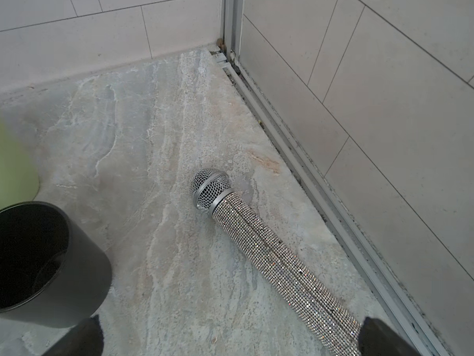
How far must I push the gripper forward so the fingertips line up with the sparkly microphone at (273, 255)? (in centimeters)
14.1 cm

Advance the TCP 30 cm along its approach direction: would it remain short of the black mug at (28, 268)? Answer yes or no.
no

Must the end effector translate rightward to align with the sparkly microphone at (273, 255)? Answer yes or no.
yes

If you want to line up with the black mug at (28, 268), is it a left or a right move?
left

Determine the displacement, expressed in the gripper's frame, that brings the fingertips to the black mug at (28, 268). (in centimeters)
19.6 cm left, 10.1 cm down, 14.0 cm forward

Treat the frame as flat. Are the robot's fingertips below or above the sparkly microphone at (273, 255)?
below

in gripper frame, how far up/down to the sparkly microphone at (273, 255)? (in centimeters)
9.0 cm down

